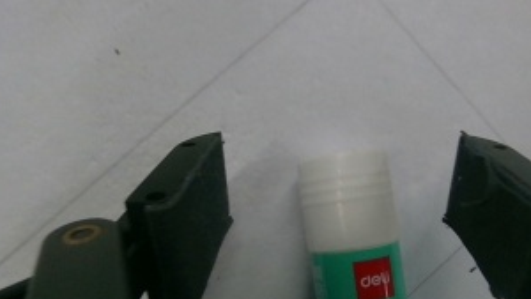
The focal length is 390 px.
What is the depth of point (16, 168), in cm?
11.6
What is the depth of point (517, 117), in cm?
12.4
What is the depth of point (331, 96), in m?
0.121
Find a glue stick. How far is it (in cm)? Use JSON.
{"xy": [346, 181], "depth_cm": 9.6}
